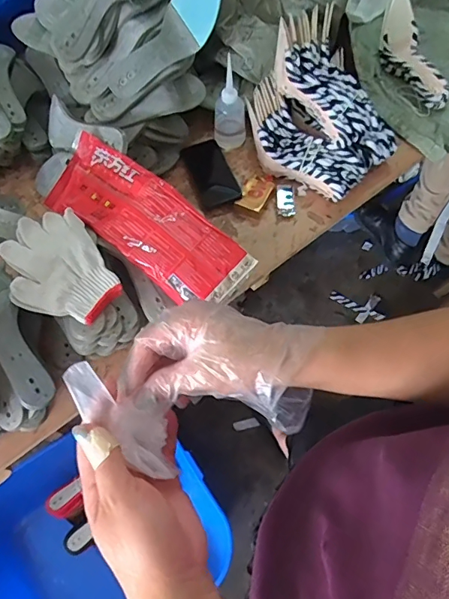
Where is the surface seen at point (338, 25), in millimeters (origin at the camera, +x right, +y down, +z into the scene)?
(236, -569, 941)

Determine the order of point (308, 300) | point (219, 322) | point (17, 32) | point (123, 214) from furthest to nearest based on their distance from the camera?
point (308, 300) > point (17, 32) > point (123, 214) > point (219, 322)

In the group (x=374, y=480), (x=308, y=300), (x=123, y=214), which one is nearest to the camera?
(x=374, y=480)

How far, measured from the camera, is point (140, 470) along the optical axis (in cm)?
32.5

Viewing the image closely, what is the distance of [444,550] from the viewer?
0.177 meters

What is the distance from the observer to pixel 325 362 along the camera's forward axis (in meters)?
0.331

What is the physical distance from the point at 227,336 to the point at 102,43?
669 mm

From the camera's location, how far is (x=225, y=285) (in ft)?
2.372

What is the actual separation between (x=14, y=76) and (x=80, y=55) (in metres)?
0.222

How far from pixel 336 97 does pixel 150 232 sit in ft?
1.399

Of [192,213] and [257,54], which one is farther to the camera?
[257,54]

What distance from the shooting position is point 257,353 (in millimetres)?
319

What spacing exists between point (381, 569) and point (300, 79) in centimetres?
78.6

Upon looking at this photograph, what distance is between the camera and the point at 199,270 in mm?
706

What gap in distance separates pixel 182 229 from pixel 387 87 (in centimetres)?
62.5

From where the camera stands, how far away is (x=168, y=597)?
0.274 meters

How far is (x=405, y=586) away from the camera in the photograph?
0.616 ft

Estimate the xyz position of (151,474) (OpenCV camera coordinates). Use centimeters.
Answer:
(-5.3, 12.7, 32.9)

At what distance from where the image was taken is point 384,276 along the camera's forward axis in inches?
62.09

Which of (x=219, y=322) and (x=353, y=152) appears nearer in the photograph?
(x=219, y=322)

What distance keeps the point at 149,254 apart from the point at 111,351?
17.2 cm

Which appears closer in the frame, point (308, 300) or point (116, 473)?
point (116, 473)

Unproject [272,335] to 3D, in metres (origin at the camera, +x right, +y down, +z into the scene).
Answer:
(0.035, 0.026, 0.330)
